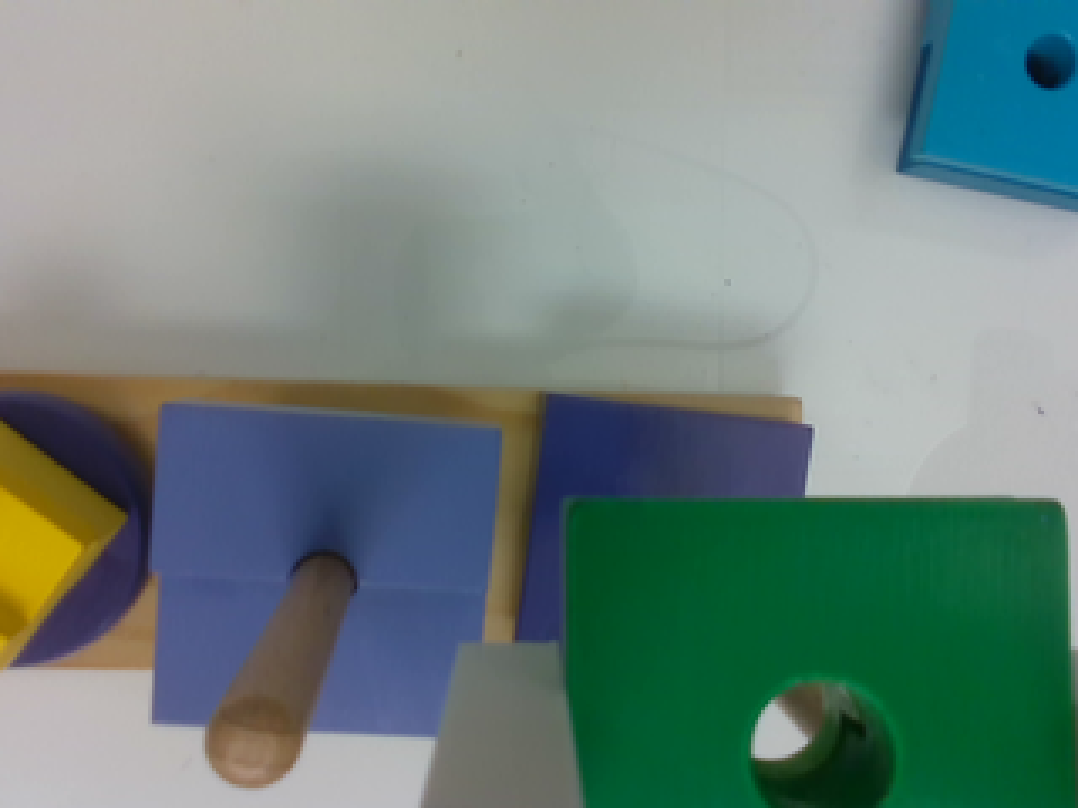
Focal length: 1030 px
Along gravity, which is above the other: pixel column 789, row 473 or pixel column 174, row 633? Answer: pixel column 174, row 633
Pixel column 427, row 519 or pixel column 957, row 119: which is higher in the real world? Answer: pixel column 427, row 519
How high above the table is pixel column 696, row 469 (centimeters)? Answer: 3.8 centimetres
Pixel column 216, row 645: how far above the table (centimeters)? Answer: 8.3 centimetres
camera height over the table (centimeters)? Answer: 33.0 centimetres
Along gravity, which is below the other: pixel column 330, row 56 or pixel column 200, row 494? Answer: pixel column 330, row 56
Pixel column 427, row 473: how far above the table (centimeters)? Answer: 9.1 centimetres
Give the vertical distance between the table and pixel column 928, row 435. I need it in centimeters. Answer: 0.0 centimetres
